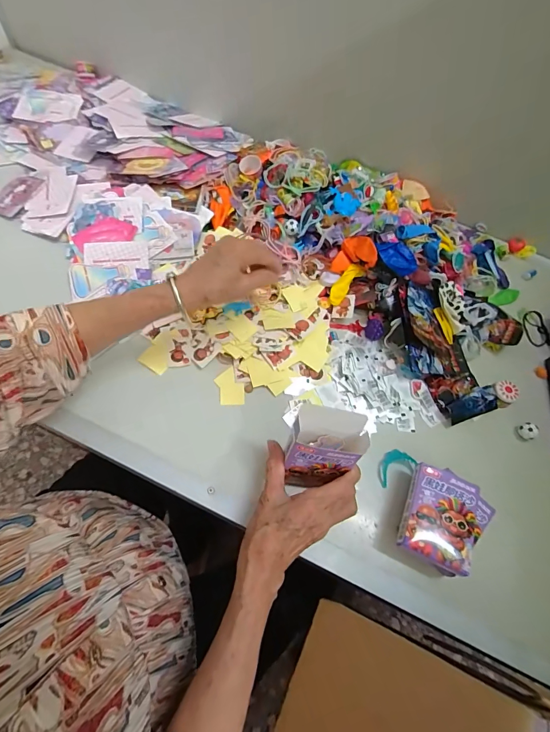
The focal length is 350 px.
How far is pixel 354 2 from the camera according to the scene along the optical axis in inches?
17.67

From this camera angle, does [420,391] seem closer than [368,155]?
Yes

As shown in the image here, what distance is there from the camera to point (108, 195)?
53.3 cm

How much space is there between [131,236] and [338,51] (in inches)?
15.95

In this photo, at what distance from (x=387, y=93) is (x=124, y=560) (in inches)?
30.06

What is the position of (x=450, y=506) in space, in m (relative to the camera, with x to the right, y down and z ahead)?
(0.184, 0.147, 0.365)

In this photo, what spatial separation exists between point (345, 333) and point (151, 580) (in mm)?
383

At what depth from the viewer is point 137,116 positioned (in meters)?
0.639

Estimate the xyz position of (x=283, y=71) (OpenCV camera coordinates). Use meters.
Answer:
(0.013, -0.452, 0.535)

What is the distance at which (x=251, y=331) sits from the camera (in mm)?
463

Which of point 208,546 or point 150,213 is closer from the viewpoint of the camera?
point 150,213

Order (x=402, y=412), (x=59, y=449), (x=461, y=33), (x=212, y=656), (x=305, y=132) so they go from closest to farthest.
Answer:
(x=212, y=656) → (x=402, y=412) → (x=461, y=33) → (x=305, y=132) → (x=59, y=449)

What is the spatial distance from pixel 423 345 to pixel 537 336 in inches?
8.78

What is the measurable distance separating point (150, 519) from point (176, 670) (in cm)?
17.1

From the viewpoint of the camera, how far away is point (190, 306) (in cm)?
35.4

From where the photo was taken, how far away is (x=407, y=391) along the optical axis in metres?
0.463

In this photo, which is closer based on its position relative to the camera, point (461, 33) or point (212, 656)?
point (212, 656)

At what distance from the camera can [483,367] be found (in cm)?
50.2

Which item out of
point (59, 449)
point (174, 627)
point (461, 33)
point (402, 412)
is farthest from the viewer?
point (59, 449)

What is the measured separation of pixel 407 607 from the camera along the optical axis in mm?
357

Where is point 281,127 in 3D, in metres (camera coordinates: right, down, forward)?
(0.012, -0.435, 0.635)

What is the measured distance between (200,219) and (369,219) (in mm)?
260

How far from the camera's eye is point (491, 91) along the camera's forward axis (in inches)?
22.33
